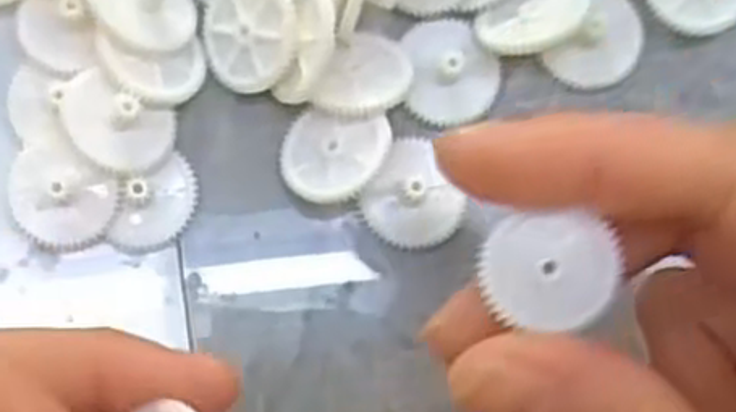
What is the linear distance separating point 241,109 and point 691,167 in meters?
0.091

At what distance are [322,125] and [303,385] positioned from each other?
5.1cm

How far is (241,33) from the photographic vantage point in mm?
221

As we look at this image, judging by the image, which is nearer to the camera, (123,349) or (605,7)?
(123,349)

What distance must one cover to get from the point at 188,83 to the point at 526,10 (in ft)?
0.222

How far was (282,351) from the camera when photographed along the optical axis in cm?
22.1

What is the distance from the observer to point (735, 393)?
0.658 ft

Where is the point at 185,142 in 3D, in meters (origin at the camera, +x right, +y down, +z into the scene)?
(-0.036, -0.012, 0.224)

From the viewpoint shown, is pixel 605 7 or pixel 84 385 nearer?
pixel 84 385

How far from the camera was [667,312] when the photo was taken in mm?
204

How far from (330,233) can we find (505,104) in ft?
0.147

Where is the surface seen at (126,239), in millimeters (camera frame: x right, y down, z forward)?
(-47, 7, 219)

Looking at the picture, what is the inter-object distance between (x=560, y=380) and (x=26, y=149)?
0.109 meters

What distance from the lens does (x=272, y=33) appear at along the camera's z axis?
0.219 metres

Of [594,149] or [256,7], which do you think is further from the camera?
[256,7]

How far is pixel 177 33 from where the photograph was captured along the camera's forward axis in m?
0.221

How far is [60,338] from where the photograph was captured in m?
0.173

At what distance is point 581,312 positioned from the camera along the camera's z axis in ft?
0.601

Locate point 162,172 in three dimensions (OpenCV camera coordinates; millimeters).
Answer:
(-40, -7, 220)

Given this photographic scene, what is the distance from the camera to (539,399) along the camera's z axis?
17.8 cm
